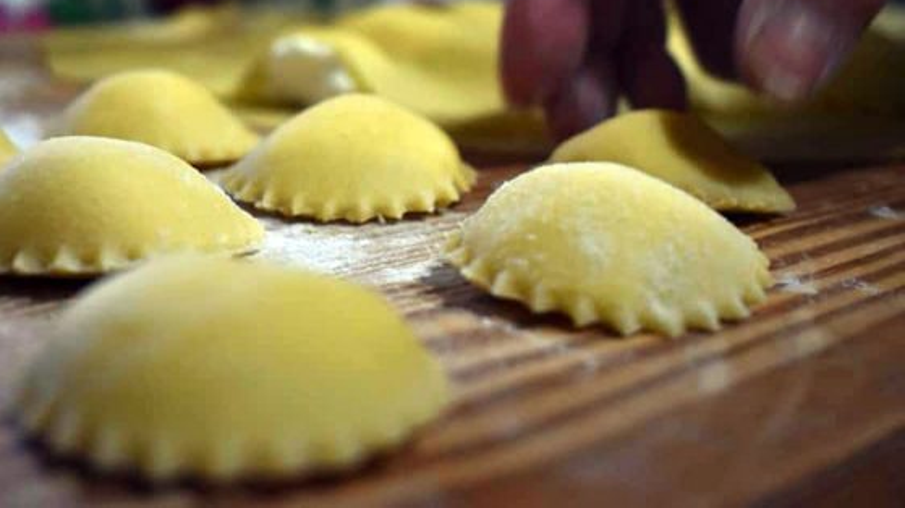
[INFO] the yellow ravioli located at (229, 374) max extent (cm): 5.8
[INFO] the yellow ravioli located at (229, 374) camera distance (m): 0.237
